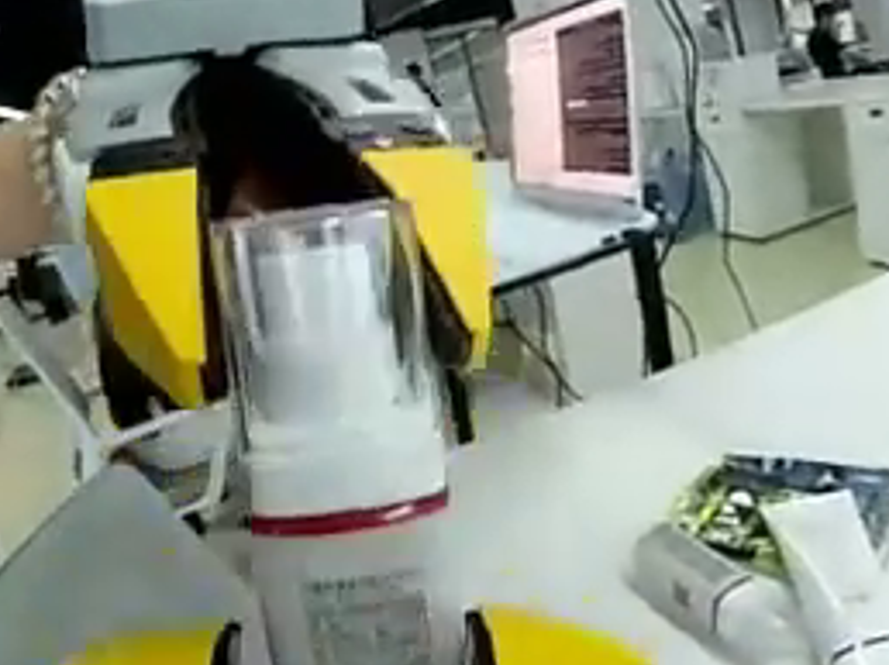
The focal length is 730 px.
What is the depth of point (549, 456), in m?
0.566
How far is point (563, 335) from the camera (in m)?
2.194
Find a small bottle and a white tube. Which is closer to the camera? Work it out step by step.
Small bottle: at (318, 284), depth ≈ 10.0 cm
White tube: at (825, 542), depth ≈ 32.0 cm
Depths: 10.0 < 32.0
Answer: small bottle
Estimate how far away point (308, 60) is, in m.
0.190
